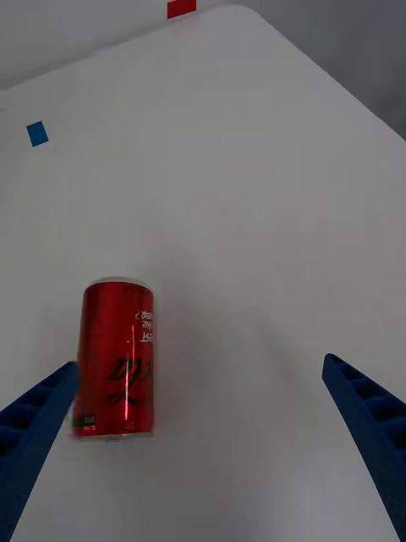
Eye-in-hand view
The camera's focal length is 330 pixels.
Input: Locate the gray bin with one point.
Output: I'd need a view that shows the gray bin, and this one doesn't.
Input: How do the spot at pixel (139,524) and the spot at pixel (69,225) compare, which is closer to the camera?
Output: Closer: the spot at pixel (139,524)
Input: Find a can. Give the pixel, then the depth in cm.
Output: (116,360), 21 centimeters
